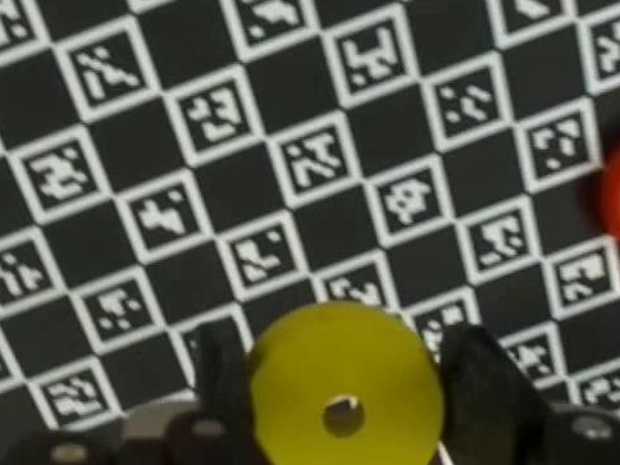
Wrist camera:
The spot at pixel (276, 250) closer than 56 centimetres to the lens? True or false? True.
